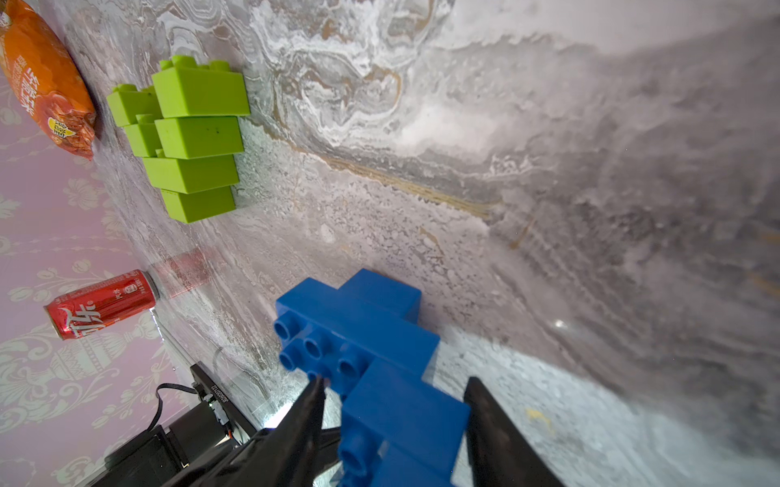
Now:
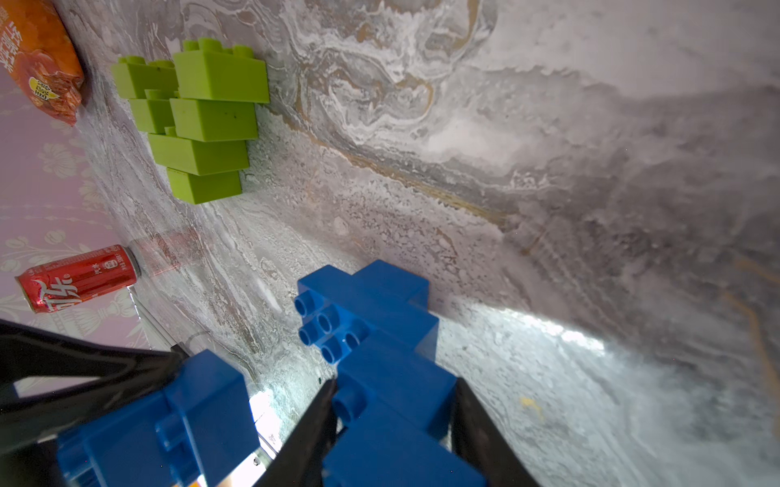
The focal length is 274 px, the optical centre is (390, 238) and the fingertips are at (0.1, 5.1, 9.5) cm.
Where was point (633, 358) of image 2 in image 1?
[649, 360]
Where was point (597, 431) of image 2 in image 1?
[616, 446]
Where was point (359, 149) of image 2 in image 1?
[336, 151]
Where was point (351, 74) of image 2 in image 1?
[320, 74]
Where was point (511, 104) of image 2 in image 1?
[481, 82]
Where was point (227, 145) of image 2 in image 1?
[212, 160]
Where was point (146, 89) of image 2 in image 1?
[137, 114]
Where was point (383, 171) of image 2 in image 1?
[361, 172]
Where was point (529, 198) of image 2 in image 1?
[512, 184]
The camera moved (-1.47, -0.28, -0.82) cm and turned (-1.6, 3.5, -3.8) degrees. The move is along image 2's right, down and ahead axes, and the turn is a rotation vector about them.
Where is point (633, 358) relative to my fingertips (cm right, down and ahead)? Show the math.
Same point in image 1: (649, 360)
Lens distortion: small
With the camera's turn undone = (649, 360) rotated by (1.6, -3.5, 3.8) degrees = (608, 360)
Shift in x = 608 - 633 = -25 px
Pixels from centre = 608 - 390 = 218 px
Depth = (focal length × move right - pixels from centre × move ahead) / shift = (274 × (-1.47) - 218 × (-0.82)) / (-25) = (-402.78 - (-178.76)) / (-25) = -224.02 / (-25) = 9.0 cm
Right of the camera ≈ 8.0 cm
Down from the camera ≈ 3.7 cm
Offset = (right, down, depth) - fingertips = (8.0, 3.7, 9.0) - (0.1, 5.1, 9.5) = (7.9, -1.4, -0.5) cm
If I closed now, would that point be between the fingertips? no
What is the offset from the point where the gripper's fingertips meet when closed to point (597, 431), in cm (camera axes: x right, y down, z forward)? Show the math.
Same point in image 1: (616, 446)
Lens distortion: small
With the camera's turn undone = (616, 446) rotated by (1.6, -3.5, 3.8) degrees = (572, 438)
Shift in x = 572 - 597 = -25 px
Pixels from centre = 572 - 390 = 182 px
Depth = (focal length × move right - pixels from centre × move ahead) / shift = (274 × (-1.47) - 182 × (-0.82)) / (-25) = (-402.78 - (-149.24)) / (-25) = -253.54 / (-25) = 10.1 cm
Right of the camera ≈ 7.6 cm
Down from the camera ≈ 6.6 cm
Offset = (right, down, depth) - fingertips = (7.6, 6.6, 10.1) - (0.1, 5.1, 9.5) = (7.5, 1.5, 0.6) cm
If I closed now, would that point be between the fingertips? no
